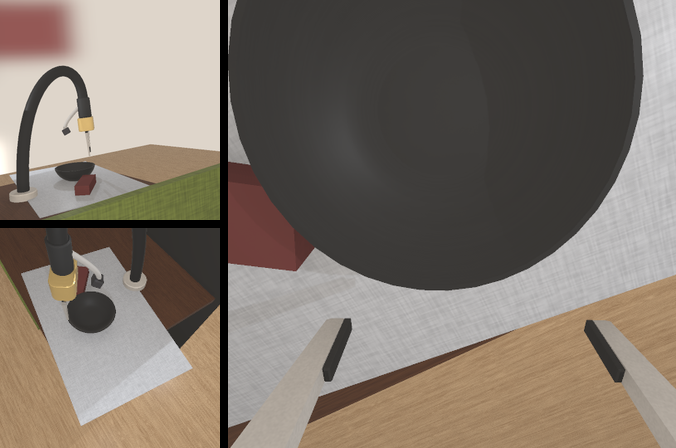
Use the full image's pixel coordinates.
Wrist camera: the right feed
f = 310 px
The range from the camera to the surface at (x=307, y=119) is 14.7 centimetres.
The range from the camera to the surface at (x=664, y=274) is 21.5 centimetres.
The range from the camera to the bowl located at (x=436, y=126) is 16.7 centimetres.
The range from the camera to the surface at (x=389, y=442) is 167.9 centimetres.
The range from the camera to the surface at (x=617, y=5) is 11.1 centimetres.
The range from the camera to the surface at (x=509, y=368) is 146.4 centimetres.
